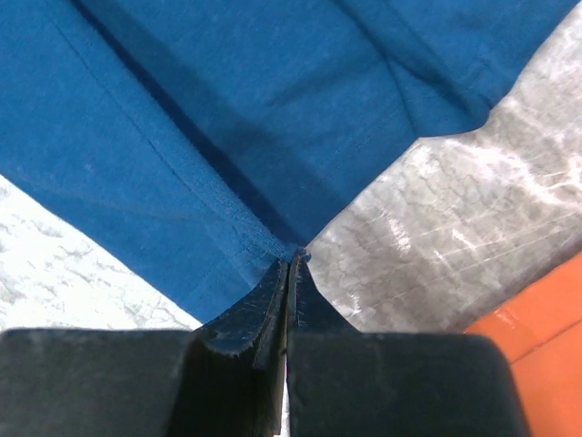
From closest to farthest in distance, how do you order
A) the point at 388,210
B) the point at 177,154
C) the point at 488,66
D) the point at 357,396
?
the point at 357,396 → the point at 488,66 → the point at 177,154 → the point at 388,210

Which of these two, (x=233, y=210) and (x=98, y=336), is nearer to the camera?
(x=98, y=336)

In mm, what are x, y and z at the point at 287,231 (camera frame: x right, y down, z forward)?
(-2, 7, 203)

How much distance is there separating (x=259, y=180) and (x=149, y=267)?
0.257 feet

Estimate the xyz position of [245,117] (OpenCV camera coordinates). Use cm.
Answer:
(-2.2, -4.9, 18.3)

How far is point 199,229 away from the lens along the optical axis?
199mm

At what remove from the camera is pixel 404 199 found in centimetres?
20.3

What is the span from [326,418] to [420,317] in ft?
0.71

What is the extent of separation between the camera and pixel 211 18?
0.561ft

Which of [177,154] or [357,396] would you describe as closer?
[357,396]

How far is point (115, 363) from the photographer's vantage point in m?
0.03

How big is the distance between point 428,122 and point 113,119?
15.3 centimetres

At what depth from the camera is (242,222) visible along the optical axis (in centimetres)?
18.4

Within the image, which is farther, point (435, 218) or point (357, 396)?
point (435, 218)

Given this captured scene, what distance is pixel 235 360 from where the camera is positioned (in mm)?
44

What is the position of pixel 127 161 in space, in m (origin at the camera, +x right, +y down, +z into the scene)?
(-0.081, -0.028, 0.187)

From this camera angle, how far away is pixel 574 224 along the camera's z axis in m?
0.21

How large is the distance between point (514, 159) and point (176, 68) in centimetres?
18.1

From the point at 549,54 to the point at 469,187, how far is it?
2.97 inches

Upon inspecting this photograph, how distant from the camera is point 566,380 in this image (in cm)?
14.2

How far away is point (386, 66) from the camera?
0.588ft

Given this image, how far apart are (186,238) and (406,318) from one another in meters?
0.14

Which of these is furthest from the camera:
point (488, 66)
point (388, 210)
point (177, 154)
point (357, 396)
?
point (388, 210)
